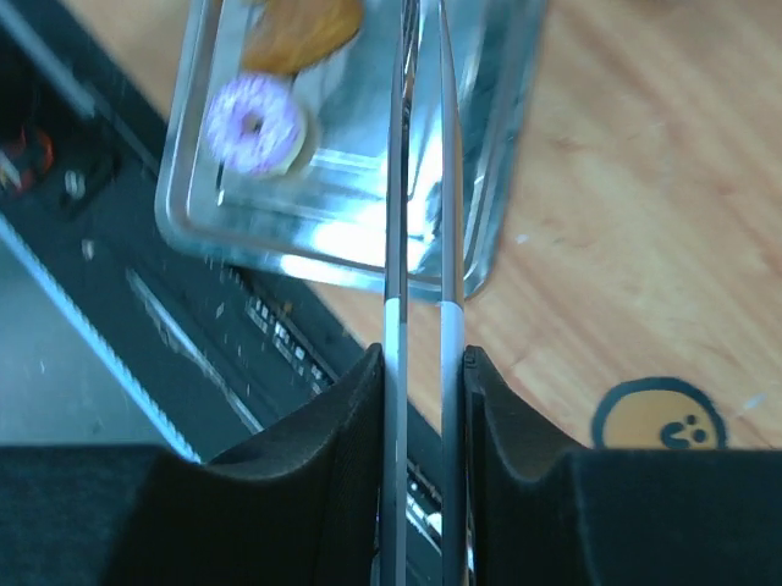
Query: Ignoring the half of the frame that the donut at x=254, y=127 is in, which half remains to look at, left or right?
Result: Right.
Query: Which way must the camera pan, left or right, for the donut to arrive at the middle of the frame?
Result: Left.
